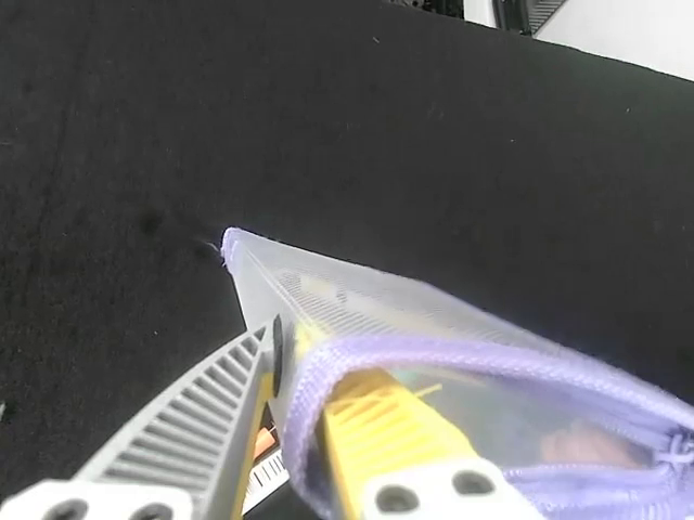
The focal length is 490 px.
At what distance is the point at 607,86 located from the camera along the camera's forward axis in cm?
43.7

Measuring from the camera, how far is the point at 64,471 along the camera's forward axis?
25.6cm

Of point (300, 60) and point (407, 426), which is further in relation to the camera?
point (300, 60)

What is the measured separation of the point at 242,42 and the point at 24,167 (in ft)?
0.559

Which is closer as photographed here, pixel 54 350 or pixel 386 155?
pixel 54 350

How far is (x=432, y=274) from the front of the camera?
1.123ft

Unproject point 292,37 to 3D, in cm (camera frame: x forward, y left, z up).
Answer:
(37.5, 3.1, 16.4)

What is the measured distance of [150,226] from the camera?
306 millimetres

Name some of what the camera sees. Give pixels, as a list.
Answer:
- pouch (434,314)

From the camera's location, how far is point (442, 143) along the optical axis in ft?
1.241

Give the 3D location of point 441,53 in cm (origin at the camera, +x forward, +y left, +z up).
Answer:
(40.5, -8.9, 16.3)

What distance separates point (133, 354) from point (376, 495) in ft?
0.798

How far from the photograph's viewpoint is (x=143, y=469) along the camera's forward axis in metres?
0.078

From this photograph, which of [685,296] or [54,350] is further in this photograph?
[685,296]

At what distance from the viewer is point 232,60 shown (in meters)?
0.357

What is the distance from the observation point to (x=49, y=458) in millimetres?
256

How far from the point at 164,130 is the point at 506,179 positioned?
0.831ft

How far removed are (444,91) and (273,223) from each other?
181mm
